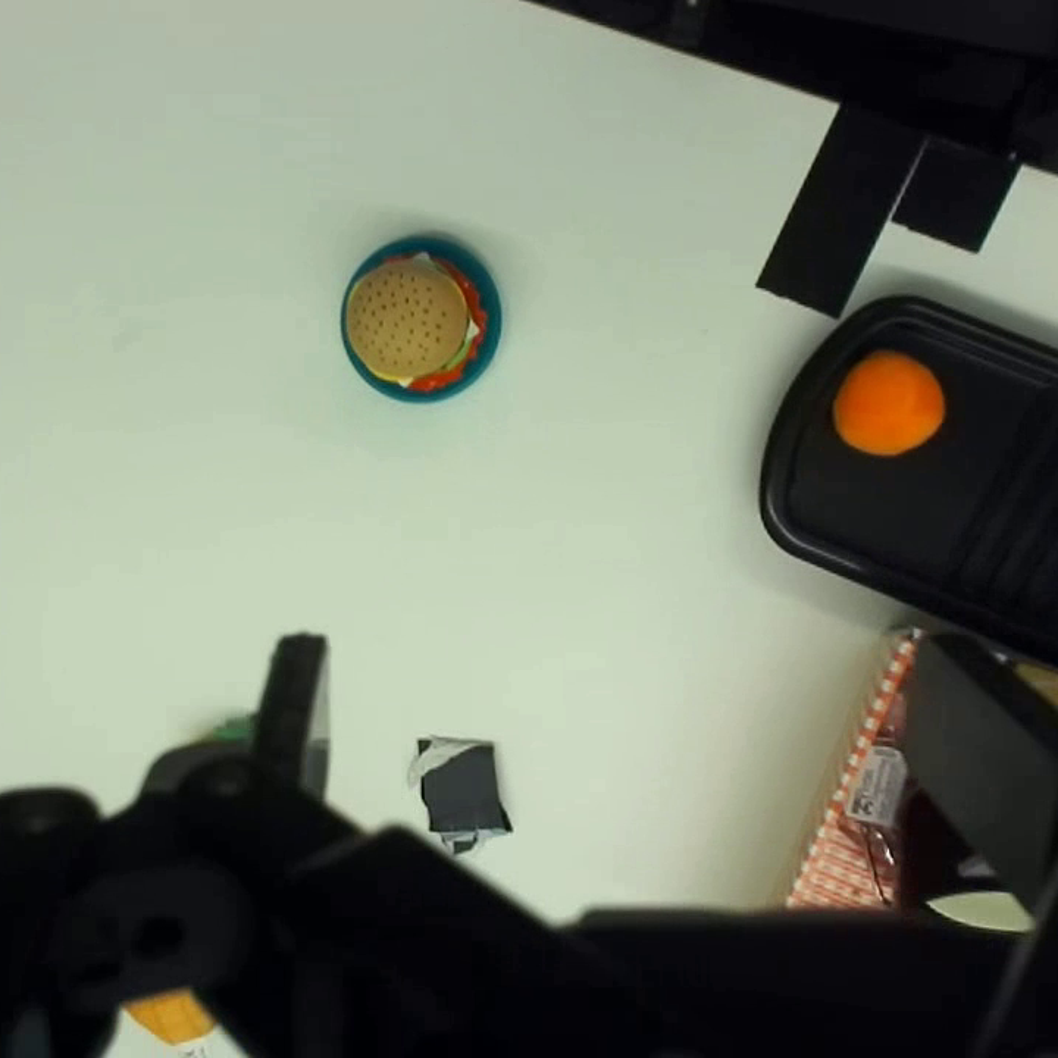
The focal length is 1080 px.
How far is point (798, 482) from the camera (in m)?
0.63
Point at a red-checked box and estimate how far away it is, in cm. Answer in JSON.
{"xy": [835, 873], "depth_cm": 64.3}
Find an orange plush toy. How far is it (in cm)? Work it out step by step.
Pixel: (891, 404)
Endpoints: (859, 451), (919, 362)
Apparent size = √((919 - 859)² + (451 - 362)²) = 107 px
Real size ≈ 5.5 cm
Distance from the camera = focal length · real size / apparent size = 1080 · 5.5 / 107 = 55.5 cm
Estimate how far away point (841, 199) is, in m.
0.60
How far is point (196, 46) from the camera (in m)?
0.66
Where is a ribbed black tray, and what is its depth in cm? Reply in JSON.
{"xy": [1054, 506], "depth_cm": 60.2}
